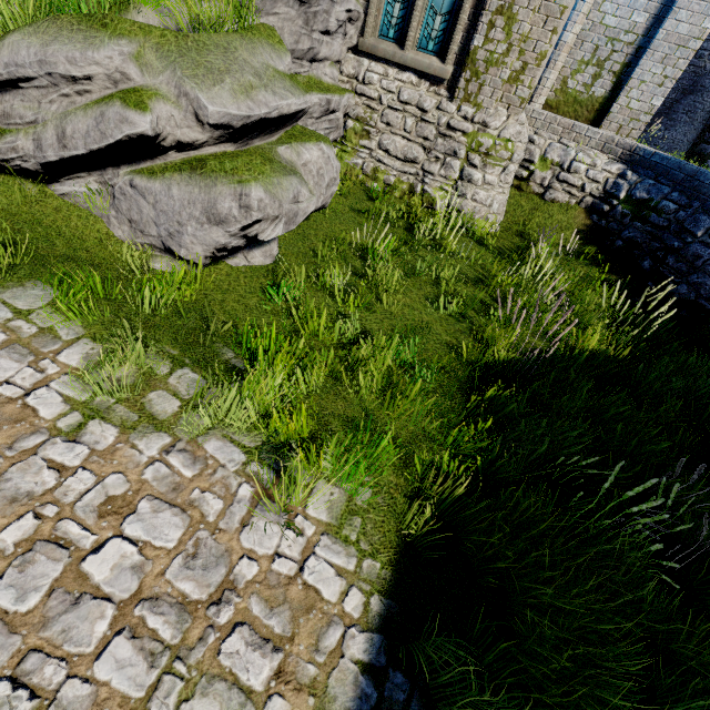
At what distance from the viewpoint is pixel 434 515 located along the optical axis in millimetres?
3430

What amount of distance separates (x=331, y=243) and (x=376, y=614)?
223 inches

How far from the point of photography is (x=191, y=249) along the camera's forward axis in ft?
15.6

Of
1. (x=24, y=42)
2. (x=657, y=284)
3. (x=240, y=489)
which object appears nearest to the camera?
(x=240, y=489)

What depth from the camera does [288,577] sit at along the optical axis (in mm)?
2729

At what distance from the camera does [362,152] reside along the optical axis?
936cm

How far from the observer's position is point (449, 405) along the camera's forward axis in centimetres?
456

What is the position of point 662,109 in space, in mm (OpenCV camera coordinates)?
(20162, -16093, 23250)

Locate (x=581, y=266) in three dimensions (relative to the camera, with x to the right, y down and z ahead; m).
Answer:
(5.48, -2.13, 8.58)

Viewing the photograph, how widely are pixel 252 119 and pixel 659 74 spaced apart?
1059 centimetres

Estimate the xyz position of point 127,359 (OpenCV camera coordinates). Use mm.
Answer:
(-2228, 49, 3469)

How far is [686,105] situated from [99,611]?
113 ft

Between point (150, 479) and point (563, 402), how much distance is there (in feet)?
15.6

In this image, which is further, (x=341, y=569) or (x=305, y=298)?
(x=305, y=298)

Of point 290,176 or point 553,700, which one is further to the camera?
point 290,176

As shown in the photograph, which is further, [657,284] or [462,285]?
[657,284]

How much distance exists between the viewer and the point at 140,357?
3.57 metres

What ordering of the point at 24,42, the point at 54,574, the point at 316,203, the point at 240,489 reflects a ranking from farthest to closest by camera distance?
the point at 316,203 → the point at 24,42 → the point at 240,489 → the point at 54,574

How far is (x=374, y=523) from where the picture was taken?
10.6ft

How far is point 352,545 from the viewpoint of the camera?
119 inches

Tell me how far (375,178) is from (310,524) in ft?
29.8

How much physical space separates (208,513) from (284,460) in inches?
30.2

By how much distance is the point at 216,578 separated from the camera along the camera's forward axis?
259cm
